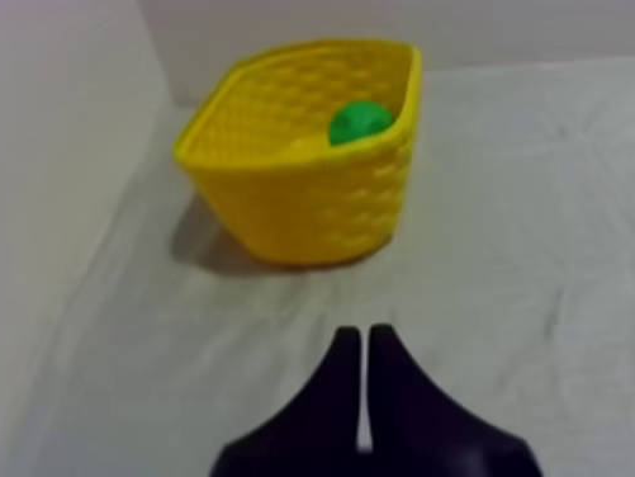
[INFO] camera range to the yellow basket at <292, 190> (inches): 13.6
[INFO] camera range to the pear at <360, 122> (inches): 18.3
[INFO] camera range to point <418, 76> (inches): 15.7
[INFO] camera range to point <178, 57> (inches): 26.7
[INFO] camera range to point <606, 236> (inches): 14.1
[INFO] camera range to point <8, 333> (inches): 14.7
